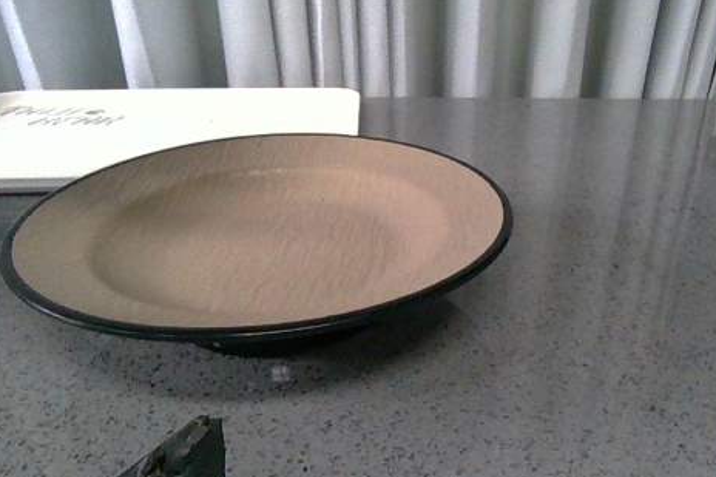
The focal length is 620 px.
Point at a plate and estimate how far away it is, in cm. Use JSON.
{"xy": [247, 240], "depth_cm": 32.2}
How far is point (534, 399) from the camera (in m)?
0.245
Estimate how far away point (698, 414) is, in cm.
23.8
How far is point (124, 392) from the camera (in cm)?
24.4
